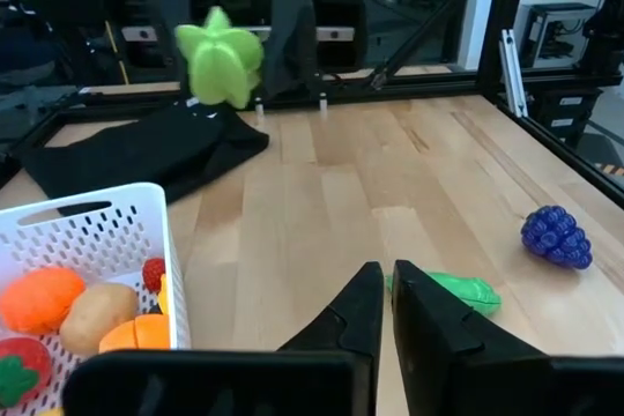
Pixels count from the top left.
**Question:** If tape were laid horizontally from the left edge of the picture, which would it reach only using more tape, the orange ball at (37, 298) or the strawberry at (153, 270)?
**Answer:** the strawberry

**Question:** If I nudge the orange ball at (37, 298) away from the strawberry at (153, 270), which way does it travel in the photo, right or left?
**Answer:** left

